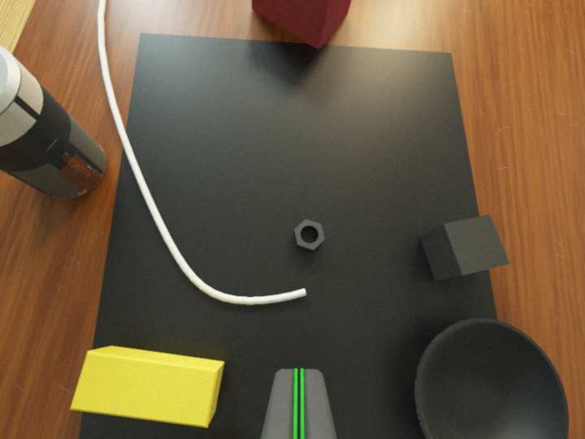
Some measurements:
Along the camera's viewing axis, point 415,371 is 284 millimeters out.
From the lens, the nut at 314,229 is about 303 millimeters away.
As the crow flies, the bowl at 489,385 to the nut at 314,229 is 203 millimeters.
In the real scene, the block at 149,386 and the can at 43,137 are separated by 188 millimeters, point to point.
